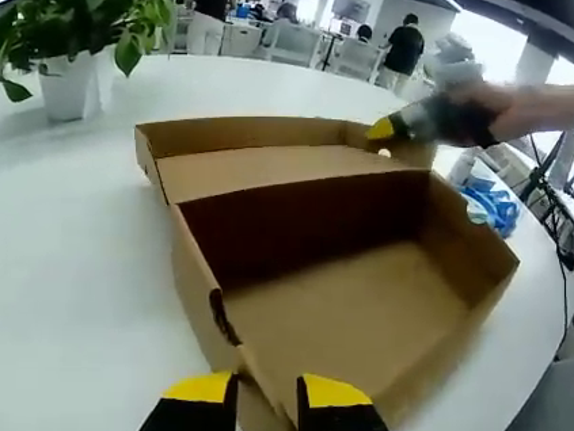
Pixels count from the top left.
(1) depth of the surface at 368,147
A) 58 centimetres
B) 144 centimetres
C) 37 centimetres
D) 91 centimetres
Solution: C
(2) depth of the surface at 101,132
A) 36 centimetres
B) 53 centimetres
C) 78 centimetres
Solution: A
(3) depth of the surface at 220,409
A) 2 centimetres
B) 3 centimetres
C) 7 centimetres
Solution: C
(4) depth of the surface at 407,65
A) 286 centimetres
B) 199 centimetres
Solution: A
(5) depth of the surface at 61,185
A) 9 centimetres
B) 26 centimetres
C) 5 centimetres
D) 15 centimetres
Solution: B
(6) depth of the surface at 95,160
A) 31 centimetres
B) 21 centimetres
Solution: A
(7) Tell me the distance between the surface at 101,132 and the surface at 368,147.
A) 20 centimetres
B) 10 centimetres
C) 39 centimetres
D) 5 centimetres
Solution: C
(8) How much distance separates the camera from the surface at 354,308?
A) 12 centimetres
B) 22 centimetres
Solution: B
